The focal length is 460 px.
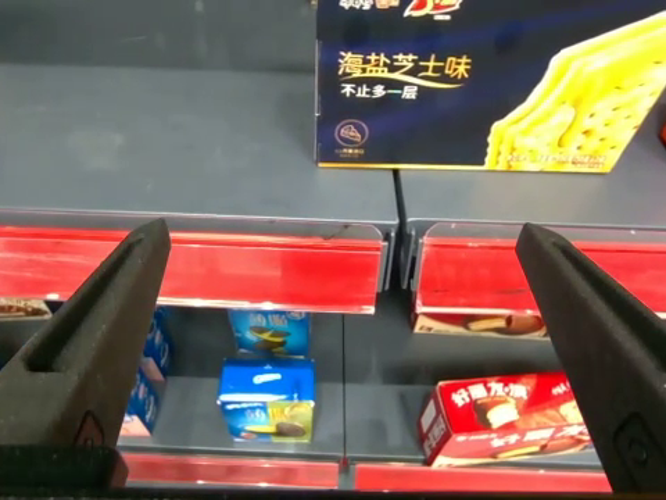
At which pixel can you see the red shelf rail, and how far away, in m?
(275, 264), 0.226 m

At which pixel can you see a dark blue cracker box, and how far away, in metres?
[511,84], 0.213 metres

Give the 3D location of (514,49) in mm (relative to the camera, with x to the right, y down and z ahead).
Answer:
(78, -87, 201)

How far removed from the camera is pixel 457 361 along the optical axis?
60.7 cm

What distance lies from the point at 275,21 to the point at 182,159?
0.168 metres

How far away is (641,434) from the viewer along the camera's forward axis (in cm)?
8.0

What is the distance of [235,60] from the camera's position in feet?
1.035

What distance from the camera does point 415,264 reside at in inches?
8.99

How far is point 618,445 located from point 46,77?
1.163ft

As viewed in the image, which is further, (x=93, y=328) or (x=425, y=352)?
(x=425, y=352)

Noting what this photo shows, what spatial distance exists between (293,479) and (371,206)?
433 millimetres

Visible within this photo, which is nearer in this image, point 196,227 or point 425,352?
point 196,227

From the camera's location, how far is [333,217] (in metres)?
0.228

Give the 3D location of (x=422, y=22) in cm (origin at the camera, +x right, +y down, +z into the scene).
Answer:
(3.7, -9.5, 19.3)

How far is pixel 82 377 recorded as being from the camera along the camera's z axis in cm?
7.5

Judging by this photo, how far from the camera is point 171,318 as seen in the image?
616mm

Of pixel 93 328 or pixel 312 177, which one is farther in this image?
pixel 312 177

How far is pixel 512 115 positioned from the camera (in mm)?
226

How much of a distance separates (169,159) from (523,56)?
0.603ft
